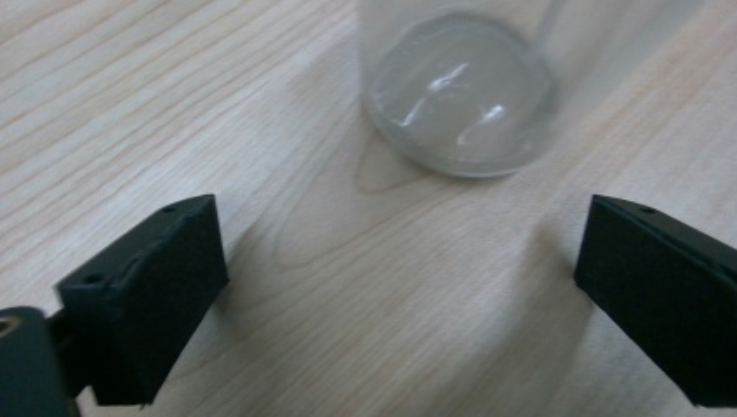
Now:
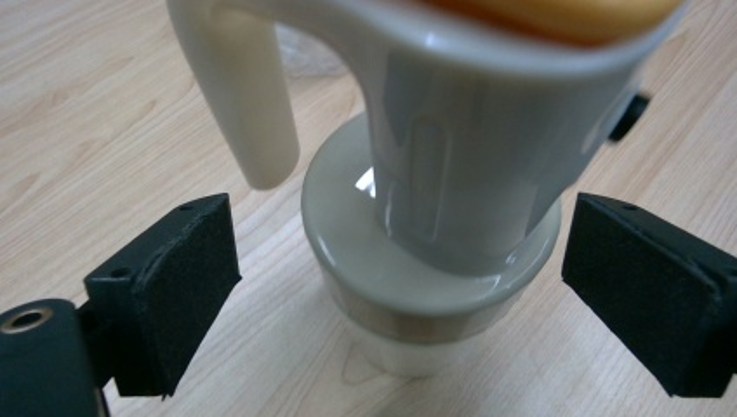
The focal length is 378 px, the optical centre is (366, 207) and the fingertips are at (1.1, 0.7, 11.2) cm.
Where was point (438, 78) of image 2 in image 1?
out of view
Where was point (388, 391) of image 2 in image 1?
[430, 203]
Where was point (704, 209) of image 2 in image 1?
out of view
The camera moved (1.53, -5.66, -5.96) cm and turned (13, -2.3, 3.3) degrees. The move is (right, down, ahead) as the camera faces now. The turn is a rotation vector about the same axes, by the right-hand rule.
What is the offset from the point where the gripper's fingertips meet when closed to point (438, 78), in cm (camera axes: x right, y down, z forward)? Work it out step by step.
In image 1: out of view, so can't triangulate
Depth by eye ≈ 5.9 cm
Right of the camera = (x - centre x) * depth / focal length = (438 - 366) * 5.9 / 378 = 1.1 cm
Down from the camera = (y - centre y) * depth / focal length = (78 - 207) * 5.9 / 378 = -2.0 cm
From the fingertips = (right, down, depth) - fingertips = (1.1, -2.0, 5.9) - (1.1, 0.7, 11.2) = (0.0, -2.7, -5.3) cm
Between the fingers? no
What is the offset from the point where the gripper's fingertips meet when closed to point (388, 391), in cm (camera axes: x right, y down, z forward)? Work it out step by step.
In image 1: (430, 203)
Lens distortion: small
With the camera's turn undone = (430, 203) rotated by (-13, 2.3, -3.3) degrees = (450, 286)
Disparity in y = 286 - 391 = -105 px
Pixels from centre = 286 - 207 = 79 px
Depth = (focal length * move down - pixels from centre * move ahead) / disparity = (378 * (-5.66) - 79 * (-5.96)) / (-105) = (-2139.48 - (-470.84)) / (-105) = -1668.64 / (-105) = 15.9 cm
Right of the camera = (x - centre x) * depth / focal length = (388 - 366) * 15.9 / 378 = 0.9 cm
Down from the camera = (y - centre y) * depth / focal length = (391 - 207) * 15.9 / 378 = 7.7 cm
From the fingertips = (right, down, depth) - fingertips = (0.9, 7.7, 15.9) - (1.1, 0.7, 11.2) = (-0.2, 7.0, 4.7) cm
Between the fingers? no
